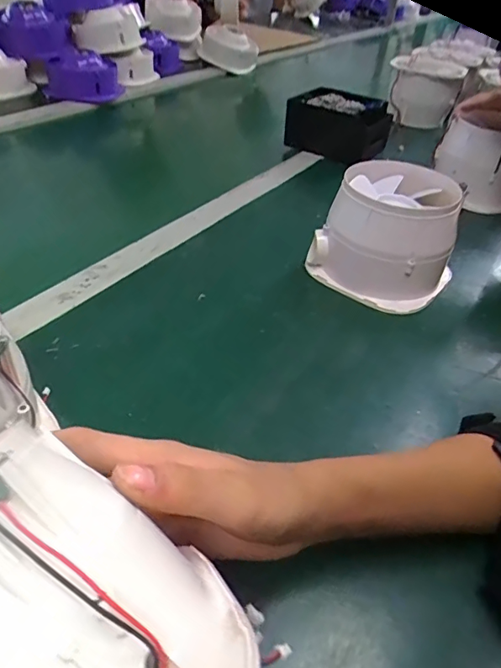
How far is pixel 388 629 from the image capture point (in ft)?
0.860

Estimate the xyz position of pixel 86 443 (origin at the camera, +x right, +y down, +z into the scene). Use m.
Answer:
(-0.074, 0.050, 0.225)

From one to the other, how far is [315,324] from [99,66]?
711 millimetres

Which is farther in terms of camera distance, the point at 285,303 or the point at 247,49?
the point at 247,49

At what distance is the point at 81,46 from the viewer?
0.939m

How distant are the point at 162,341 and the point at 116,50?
76.8cm

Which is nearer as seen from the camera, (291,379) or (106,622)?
(106,622)

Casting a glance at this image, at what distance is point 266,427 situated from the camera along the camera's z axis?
36.3 cm

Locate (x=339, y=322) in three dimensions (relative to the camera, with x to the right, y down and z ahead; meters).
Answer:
(0.083, -0.011, 0.464)

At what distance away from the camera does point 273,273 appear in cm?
52.2

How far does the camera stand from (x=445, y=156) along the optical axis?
70.1cm

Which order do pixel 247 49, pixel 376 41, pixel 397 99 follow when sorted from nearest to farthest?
pixel 397 99 < pixel 247 49 < pixel 376 41

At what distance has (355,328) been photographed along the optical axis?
0.459 meters

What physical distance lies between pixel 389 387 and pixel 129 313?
23.6 centimetres

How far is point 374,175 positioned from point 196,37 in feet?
2.800

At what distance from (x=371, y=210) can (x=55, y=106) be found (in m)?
0.647

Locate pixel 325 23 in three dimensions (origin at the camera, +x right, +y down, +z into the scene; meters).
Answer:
(0.285, -1.173, 1.881)

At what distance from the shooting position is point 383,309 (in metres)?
0.488

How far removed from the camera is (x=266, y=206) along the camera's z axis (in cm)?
63.3

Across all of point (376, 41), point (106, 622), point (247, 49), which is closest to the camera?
point (106, 622)

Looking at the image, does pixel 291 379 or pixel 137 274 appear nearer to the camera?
pixel 291 379

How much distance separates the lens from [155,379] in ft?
1.299

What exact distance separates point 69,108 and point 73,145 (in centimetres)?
22.9
